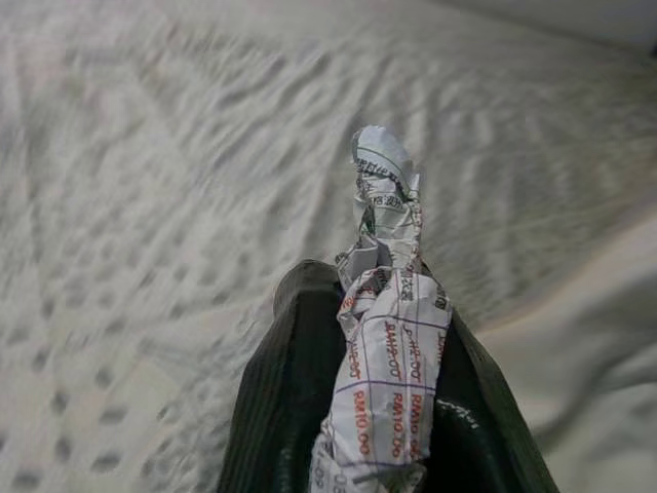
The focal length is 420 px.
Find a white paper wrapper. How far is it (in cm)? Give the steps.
Location: (395, 310)
Opposite edges: (340, 309), (449, 323)
Span in pixels = √((449 - 340)² + (323 - 309)²) = 110 px
Actual span ≈ 1.7 cm
Depth = focal length · actual span / span in pixels = 420 · 1.7 / 110 = 6.5 cm
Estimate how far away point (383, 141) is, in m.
0.087
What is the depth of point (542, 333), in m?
0.137
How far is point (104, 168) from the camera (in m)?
0.246
